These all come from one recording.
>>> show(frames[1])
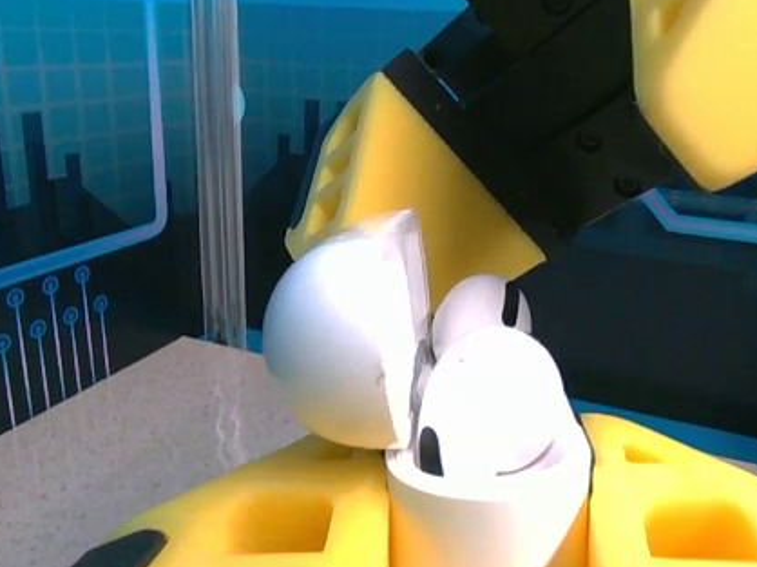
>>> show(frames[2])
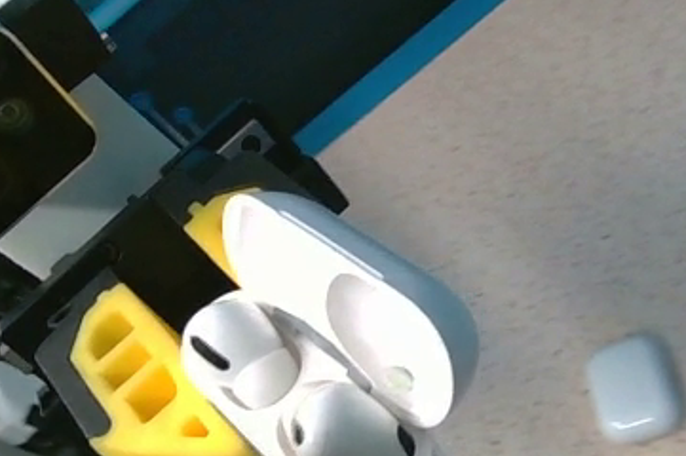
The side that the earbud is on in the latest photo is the left.
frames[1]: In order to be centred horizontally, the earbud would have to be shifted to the left.
